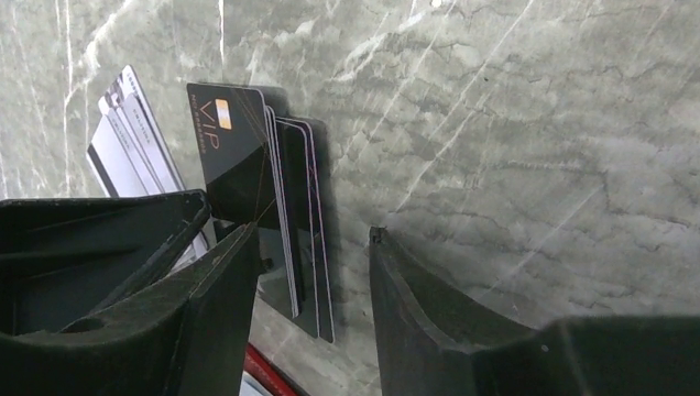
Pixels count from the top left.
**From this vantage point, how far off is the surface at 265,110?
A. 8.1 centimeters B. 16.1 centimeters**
B

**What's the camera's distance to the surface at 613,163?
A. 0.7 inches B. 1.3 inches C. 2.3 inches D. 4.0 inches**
D

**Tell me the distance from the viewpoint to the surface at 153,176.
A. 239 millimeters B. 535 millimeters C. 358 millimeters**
A

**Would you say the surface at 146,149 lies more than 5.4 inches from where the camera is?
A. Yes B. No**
A

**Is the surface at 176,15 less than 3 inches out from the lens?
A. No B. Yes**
A

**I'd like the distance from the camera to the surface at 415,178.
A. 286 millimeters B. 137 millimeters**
B

